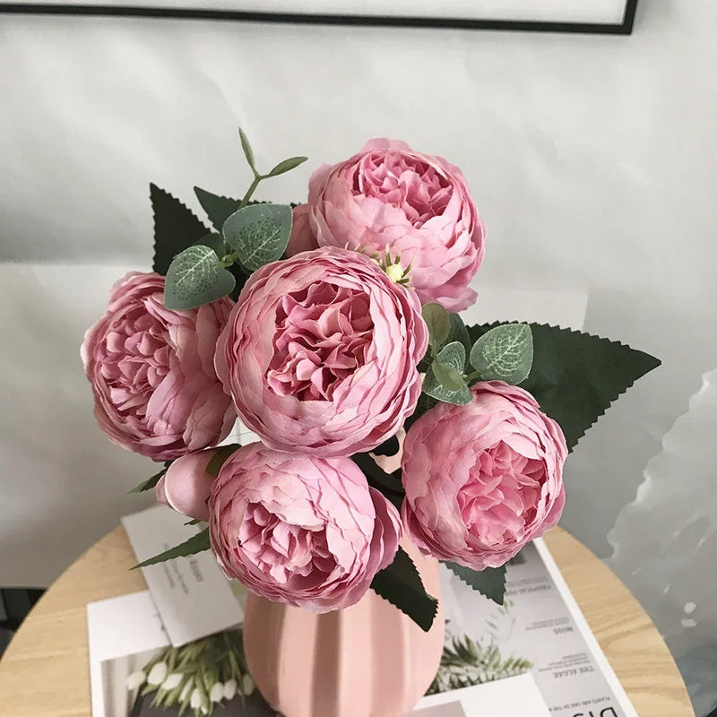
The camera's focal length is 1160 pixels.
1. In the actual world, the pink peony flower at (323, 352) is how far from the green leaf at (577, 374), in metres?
0.153
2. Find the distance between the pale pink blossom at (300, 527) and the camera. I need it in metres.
0.488
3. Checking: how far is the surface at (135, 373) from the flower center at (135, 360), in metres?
0.007
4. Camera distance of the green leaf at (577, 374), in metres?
0.553
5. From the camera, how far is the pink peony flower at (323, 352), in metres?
0.458
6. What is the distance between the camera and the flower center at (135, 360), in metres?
0.500
